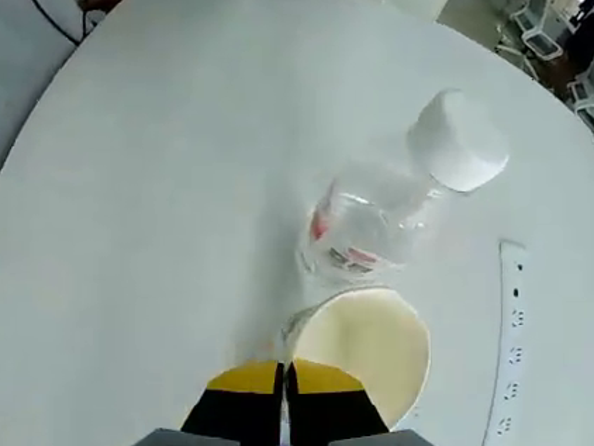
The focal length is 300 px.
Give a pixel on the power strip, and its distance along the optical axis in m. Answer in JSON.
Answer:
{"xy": [508, 349], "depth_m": 0.241}

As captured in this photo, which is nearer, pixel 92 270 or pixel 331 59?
pixel 92 270

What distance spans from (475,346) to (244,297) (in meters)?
0.227

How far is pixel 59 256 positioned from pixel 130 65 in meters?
0.229

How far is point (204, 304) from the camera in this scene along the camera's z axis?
20.8 centimetres

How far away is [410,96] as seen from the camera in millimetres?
329

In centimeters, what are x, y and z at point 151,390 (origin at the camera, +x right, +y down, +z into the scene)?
(-10.7, 12.6, 17.6)

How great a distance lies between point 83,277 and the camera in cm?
19.2

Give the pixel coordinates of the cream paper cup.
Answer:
[376, 342]

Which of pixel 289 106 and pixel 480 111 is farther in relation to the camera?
pixel 289 106

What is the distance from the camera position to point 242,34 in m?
0.315

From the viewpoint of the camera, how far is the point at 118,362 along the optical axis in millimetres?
178

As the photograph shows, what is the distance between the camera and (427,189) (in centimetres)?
9.7

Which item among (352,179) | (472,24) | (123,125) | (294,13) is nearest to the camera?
(352,179)

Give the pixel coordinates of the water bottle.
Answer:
(390, 208)

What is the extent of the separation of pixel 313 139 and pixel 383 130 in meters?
0.083

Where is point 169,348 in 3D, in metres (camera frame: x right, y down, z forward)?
(-0.093, 0.093, 0.191)

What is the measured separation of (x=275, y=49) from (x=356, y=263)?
0.289 meters

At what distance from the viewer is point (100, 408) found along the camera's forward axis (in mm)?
160

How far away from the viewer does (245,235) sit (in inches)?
9.10
